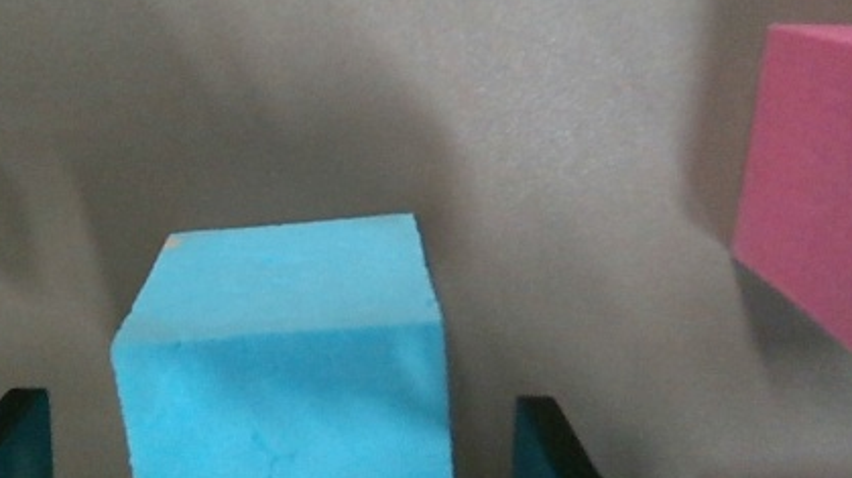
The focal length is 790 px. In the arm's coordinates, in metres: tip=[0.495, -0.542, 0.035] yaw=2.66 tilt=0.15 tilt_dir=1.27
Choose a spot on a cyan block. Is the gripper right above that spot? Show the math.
Cyan block: pixel (289, 424)
Where the gripper would land: (284, 436)
Offset right in the image ≈ 0.002 m
Offset up in the image ≈ 0.016 m
Image right, in the arm's axes = (cos(yaw), sin(yaw)) = (cos(2.66), sin(2.66)) = (-0.886, 0.463)
Image up, in the arm's axes = (-sin(yaw), cos(yaw)) = (-0.463, -0.886)
Move = offset right × image right + offset up × image up = 0.002 × (-0.886, 0.463) + 0.016 × (-0.463, -0.886) = (-0.009, -0.013) m
Goal = tip + move = (0.495, -0.542) + (-0.009, -0.013) = (0.486, -0.555) m
Length of the move = √((-0.009)² + (-0.013)²) = 0.016 m
Lined up (within 0.02 m)? 0.016 < 0.02, so yes
